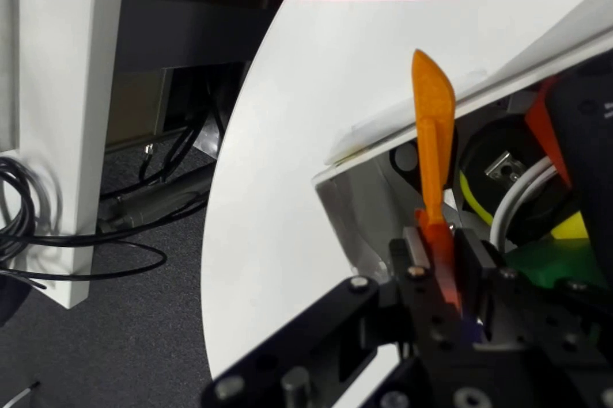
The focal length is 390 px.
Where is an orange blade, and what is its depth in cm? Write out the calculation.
Pixel: (432, 91)
Opposite edges: (417, 137), (452, 134)
Size in pixels = sqrt((452 - 417)**2 + (137 - 134)**2) = 35 px
Actual size ~ 1.4 cm
Depth = focal length * actual size / size in pixels = 390 * 1.4 / 35 = 15.6 cm
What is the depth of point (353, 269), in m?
0.23
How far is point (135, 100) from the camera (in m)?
0.64
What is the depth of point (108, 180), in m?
1.53
